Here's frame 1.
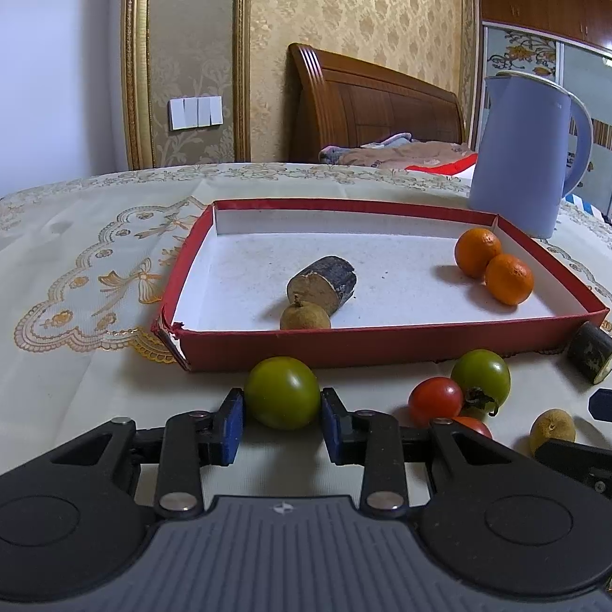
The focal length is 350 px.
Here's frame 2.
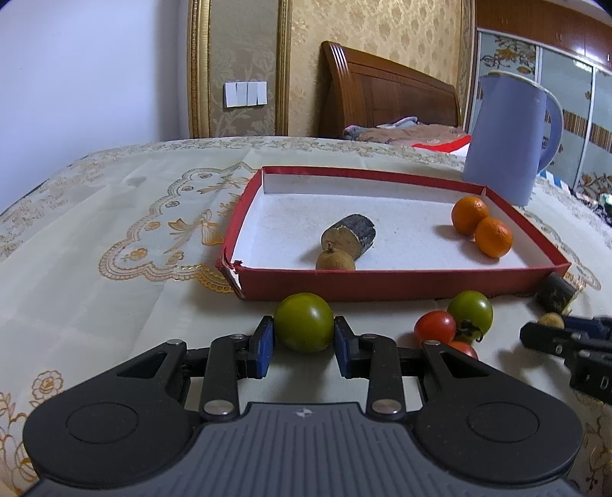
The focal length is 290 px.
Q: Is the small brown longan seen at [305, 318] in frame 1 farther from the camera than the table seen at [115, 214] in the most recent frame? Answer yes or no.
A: no
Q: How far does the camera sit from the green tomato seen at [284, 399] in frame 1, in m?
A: 0.139 m
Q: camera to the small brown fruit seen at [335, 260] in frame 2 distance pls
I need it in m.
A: 0.200 m
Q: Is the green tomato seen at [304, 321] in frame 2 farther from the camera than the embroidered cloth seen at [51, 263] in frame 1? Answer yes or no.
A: no
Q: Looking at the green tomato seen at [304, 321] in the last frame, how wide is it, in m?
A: 0.031 m
